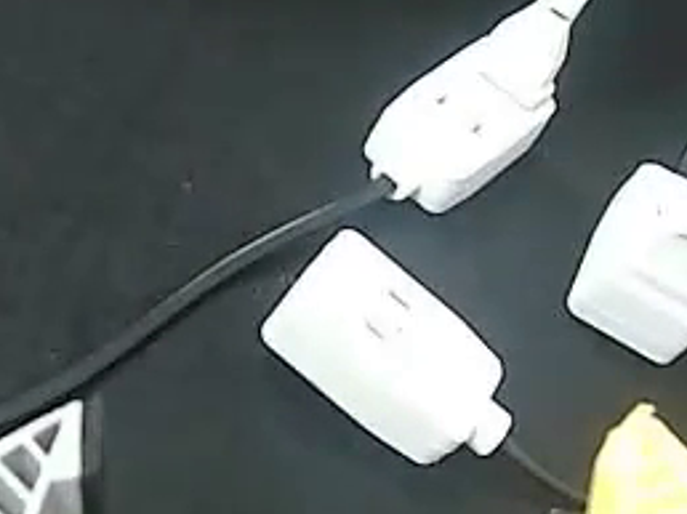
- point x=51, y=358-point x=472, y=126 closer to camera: point x=51, y=358
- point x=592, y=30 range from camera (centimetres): 38
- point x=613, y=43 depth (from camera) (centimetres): 38
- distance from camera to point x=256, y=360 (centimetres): 28
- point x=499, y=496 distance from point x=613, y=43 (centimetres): 16
